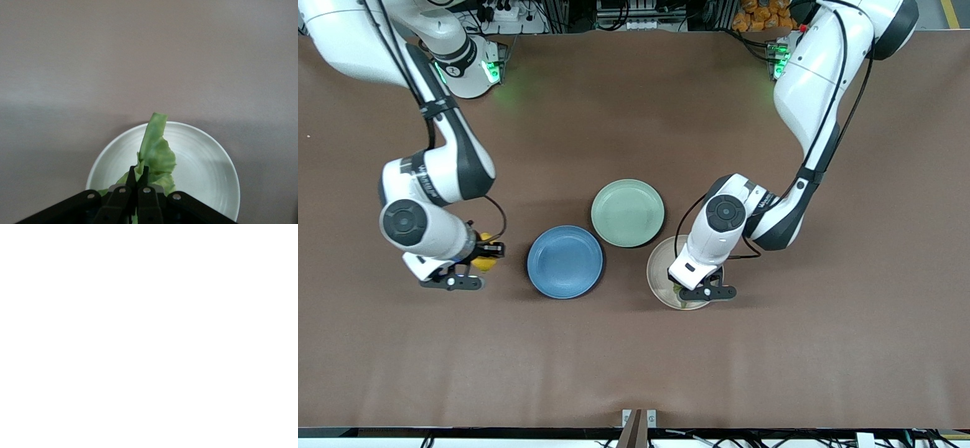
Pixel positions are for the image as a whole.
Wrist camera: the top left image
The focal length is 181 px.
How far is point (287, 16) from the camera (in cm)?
26.6
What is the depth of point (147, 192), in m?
0.11
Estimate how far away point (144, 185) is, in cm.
12.3
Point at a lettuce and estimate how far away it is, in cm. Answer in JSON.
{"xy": [155, 152], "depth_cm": 15.5}
